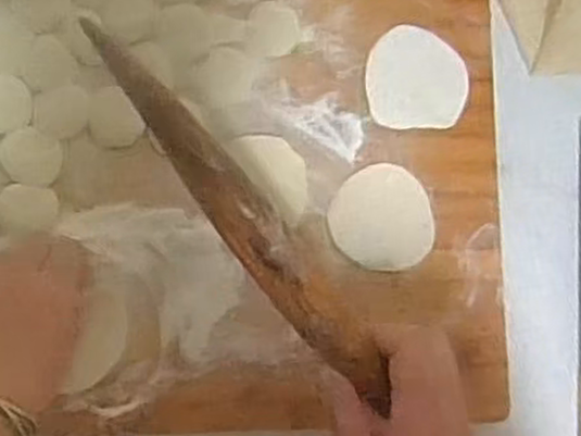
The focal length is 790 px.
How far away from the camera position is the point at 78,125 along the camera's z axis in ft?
1.568

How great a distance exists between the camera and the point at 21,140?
466 millimetres

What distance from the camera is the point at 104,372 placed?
1.586 ft

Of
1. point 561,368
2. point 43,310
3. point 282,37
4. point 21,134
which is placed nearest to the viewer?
point 43,310

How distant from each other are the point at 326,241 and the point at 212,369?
109 millimetres

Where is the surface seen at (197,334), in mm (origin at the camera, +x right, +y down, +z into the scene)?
(-59, 73, 501)

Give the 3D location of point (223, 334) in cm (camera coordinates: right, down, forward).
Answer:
(-4.3, 7.3, 50.6)

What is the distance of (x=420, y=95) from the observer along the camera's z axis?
551mm

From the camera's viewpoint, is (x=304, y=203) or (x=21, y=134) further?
(x=304, y=203)

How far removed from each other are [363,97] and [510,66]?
0.440ft

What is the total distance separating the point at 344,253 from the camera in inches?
20.81

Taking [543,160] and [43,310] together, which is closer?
[43,310]

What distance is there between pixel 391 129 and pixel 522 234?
0.140 metres

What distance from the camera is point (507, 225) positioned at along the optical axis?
620 mm

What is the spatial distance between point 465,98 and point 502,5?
98mm

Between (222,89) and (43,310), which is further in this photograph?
(222,89)

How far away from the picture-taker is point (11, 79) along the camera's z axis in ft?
1.522

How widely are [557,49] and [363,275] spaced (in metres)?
0.222

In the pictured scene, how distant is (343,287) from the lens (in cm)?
52.7

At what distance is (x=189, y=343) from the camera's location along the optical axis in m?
0.499

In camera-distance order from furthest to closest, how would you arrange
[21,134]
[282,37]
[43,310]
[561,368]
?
[561,368] > [282,37] > [21,134] > [43,310]

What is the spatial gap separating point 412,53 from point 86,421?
1.045 ft

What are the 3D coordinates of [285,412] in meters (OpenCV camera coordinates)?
(-0.005, 0.122, 0.516)
